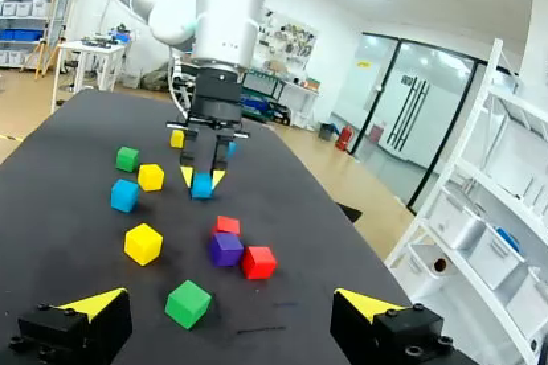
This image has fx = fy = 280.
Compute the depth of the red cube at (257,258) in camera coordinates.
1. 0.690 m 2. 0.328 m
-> 2.
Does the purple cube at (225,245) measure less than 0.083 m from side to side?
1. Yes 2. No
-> 1.
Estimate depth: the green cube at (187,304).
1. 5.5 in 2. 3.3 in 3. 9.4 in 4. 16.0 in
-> 3.
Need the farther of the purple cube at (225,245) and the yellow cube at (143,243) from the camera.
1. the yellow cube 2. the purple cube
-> 2.
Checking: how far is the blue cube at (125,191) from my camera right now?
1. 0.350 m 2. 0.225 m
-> 1.
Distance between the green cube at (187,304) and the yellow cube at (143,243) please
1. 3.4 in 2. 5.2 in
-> 1.
